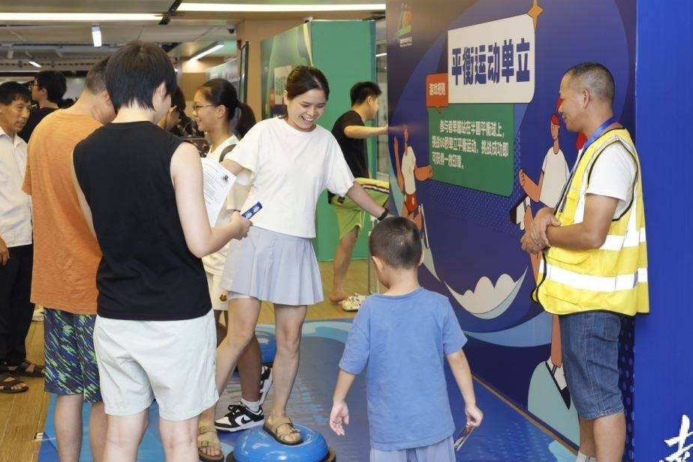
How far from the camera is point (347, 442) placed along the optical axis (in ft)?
13.0

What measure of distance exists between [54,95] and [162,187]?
3.03m

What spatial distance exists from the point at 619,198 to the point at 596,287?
32 centimetres

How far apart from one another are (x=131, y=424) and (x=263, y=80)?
852 cm

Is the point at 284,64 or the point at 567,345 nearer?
the point at 567,345

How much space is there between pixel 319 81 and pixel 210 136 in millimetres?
686

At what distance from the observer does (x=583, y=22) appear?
11.6ft

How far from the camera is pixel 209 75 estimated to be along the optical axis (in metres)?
17.9

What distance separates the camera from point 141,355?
8.44 feet

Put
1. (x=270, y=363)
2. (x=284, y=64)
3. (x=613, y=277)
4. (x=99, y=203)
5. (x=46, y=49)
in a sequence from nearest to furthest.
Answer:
(x=99, y=203) < (x=613, y=277) < (x=270, y=363) < (x=284, y=64) < (x=46, y=49)

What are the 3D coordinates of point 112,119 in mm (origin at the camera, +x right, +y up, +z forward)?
(-781, 374, 3158)

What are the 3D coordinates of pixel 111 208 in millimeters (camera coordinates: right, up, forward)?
(-627, 60, 2516)

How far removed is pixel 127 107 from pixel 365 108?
4.51 m

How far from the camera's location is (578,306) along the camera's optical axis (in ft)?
10.1

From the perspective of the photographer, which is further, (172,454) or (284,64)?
(284,64)

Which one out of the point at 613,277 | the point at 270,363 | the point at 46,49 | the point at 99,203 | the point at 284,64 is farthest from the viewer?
the point at 46,49

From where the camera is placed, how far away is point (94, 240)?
9.88 ft

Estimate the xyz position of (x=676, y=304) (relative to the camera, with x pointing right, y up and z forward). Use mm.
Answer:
(1183, -263, 3317)

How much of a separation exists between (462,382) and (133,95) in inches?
47.8

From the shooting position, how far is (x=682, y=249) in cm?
330

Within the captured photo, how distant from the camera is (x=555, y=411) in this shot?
3.91m

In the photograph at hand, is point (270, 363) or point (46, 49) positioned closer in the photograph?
point (270, 363)

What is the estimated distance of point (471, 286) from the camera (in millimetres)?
4795
